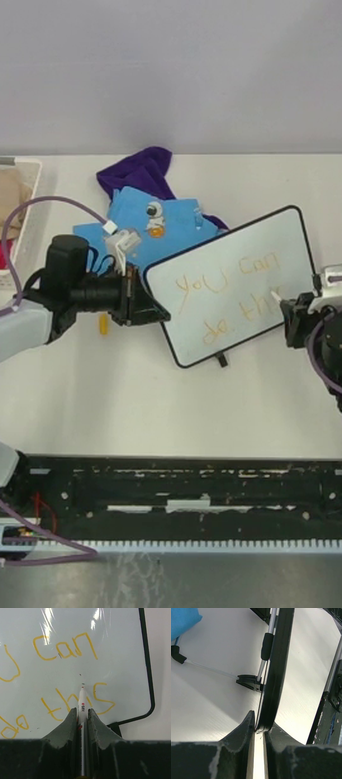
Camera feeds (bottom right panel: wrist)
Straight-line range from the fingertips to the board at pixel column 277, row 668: 3.5 inches.
